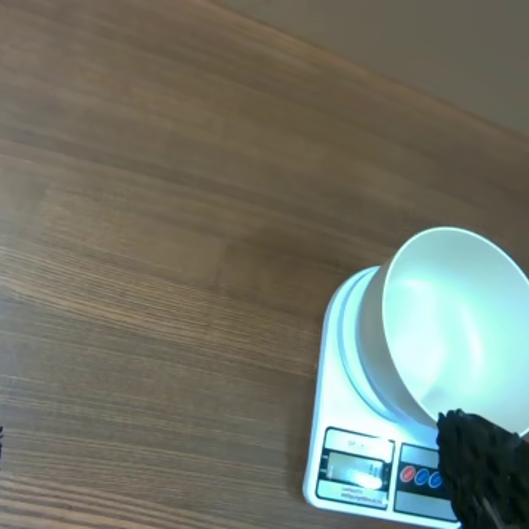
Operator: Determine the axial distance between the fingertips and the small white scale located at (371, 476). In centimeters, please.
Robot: 20 cm
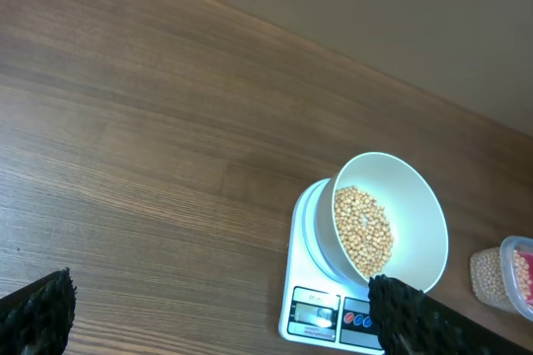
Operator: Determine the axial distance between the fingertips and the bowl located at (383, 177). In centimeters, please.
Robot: 31 cm
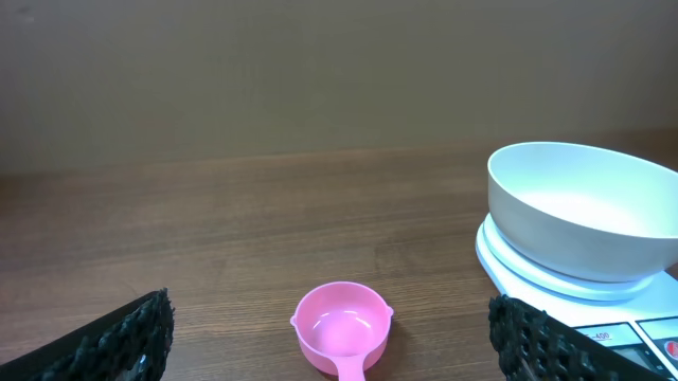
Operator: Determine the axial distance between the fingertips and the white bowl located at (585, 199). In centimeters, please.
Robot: 25 cm
